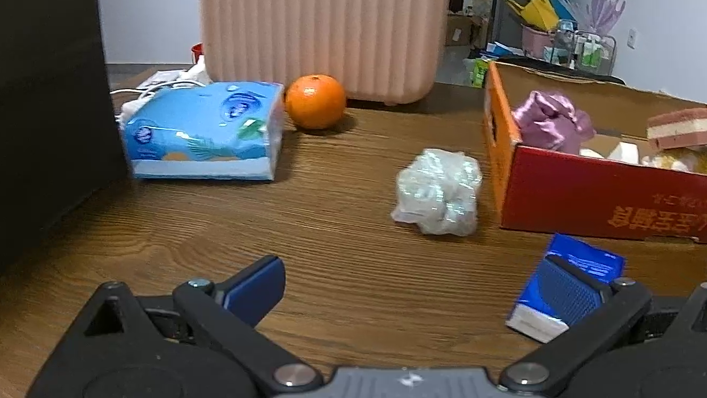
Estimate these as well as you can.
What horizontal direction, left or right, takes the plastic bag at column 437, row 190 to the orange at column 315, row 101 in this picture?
left
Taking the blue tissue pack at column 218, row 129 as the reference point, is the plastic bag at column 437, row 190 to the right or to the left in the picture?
right
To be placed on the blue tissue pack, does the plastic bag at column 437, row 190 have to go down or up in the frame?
up
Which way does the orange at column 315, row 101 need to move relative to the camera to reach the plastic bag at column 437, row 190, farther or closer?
closer
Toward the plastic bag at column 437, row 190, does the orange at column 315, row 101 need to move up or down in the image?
down
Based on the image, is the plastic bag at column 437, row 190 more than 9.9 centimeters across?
no
